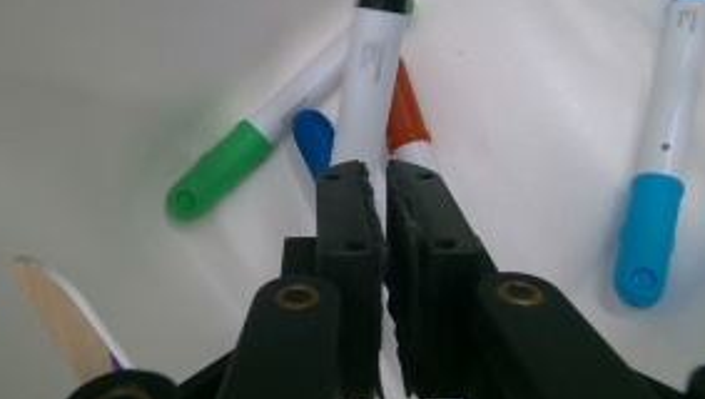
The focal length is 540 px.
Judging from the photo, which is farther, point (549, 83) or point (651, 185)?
point (549, 83)

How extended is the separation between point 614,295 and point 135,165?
184 millimetres

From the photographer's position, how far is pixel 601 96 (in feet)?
0.745

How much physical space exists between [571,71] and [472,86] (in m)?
0.043

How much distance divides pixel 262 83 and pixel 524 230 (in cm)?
12.0

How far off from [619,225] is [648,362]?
5.0 centimetres

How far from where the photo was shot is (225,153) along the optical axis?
0.685 feet

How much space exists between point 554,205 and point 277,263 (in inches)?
4.36

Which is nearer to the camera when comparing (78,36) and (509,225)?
(78,36)

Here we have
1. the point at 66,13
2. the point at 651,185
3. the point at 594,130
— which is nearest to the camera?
the point at 66,13

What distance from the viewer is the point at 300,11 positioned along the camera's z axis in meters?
0.210

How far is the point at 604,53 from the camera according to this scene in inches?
9.11

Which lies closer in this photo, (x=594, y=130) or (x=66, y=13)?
(x=66, y=13)

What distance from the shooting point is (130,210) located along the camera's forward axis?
19.6 centimetres

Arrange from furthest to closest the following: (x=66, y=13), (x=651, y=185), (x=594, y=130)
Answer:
(x=594, y=130) → (x=651, y=185) → (x=66, y=13)

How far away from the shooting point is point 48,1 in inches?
5.06

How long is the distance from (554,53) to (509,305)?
19.1cm

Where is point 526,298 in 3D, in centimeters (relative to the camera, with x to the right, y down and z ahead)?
(2.2, 1.3, 7.2)

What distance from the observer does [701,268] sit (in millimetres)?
210

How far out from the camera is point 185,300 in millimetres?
201

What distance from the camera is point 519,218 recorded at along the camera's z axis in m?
0.216

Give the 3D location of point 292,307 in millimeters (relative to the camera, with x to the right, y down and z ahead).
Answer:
(-7, 13, 67)

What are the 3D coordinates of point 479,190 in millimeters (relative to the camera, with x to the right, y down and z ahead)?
(50, -4, 218)
